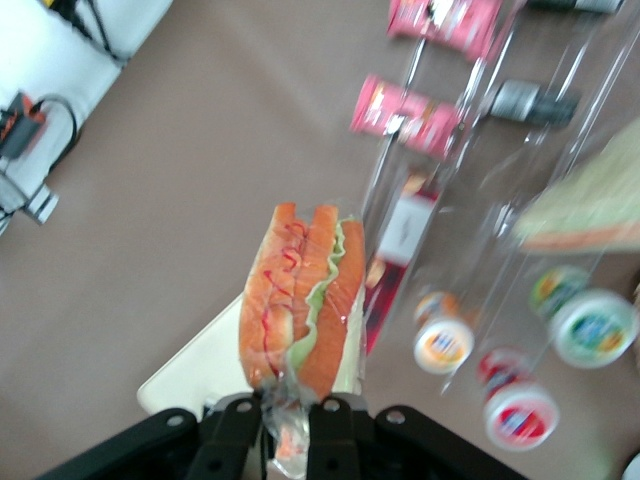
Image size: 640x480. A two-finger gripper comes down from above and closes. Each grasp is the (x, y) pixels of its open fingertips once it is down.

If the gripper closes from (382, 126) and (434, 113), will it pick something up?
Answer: No

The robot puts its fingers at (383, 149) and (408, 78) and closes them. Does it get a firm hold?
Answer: Yes

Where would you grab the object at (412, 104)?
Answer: [[396, 148], [416, 90]]

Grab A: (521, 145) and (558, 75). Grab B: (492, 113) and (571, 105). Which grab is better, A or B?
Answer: A

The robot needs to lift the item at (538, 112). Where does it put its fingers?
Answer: [[514, 135], [533, 79]]

